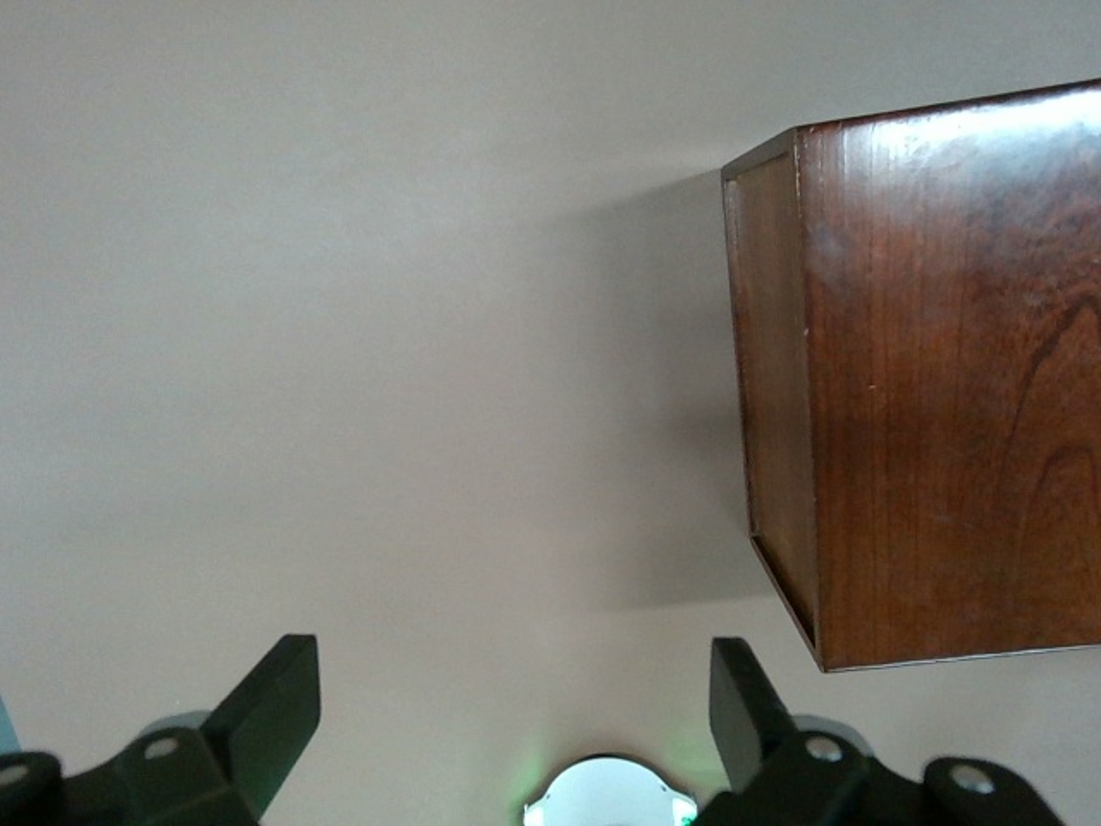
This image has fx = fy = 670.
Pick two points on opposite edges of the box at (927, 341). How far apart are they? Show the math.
True span ≈ 33.8 cm
Edge pixels: (909, 110), (953, 655)
Apparent span = √((953 - 909)² + (655 - 110)²) = 547 px
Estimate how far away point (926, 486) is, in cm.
40.7
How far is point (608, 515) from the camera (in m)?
0.65
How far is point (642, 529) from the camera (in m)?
0.65
